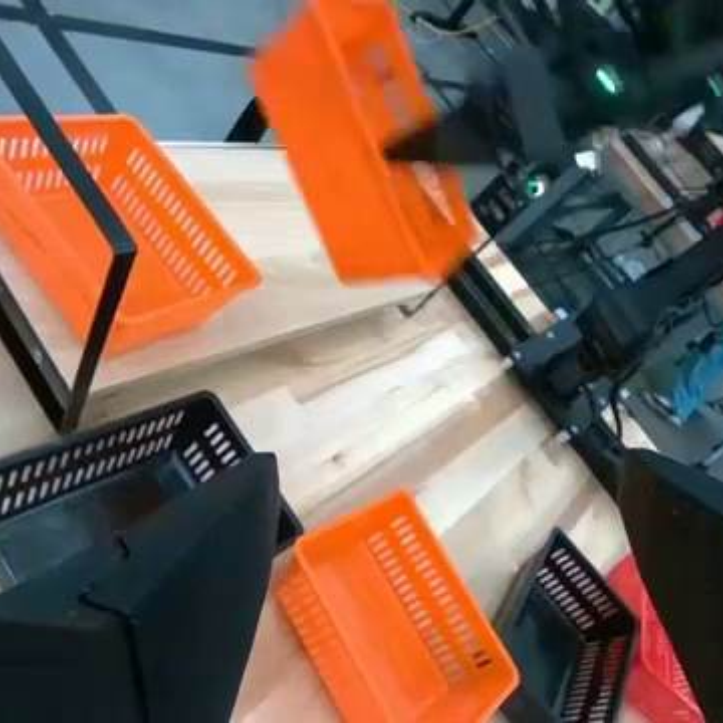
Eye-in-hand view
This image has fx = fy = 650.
**Question:** Estimate the left/right move needed to align the gripper with the black basket seen at <51, 499>. [cm] No need to be exact. Answer in JSON. Count right as positive.
**Answer:** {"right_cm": -20}

**Question:** How far in front of the end effector tip, along its axis, is the black basket seen at <51, 499>, in cm? No need to be exact. Answer in JSON.
**Answer:** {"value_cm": 22}

**Question:** wrist cam says up or down from the gripper's centerline for the orange basket seen at <412, 661>? Answer in JSON.
**Answer:** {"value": "down"}

**Question:** In the approach direction, what's the distance between the fingertips and the orange basket seen at <412, 661>, in cm? No need to be exact. Answer in JSON.
**Answer:** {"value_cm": 27}

**Question:** Vertical misalignment, gripper frame, to the black basket seen at <51, 499>: how much and which way, in cm? No need to be exact. Answer in JSON. Positive means down.
**Answer:** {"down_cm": 14}

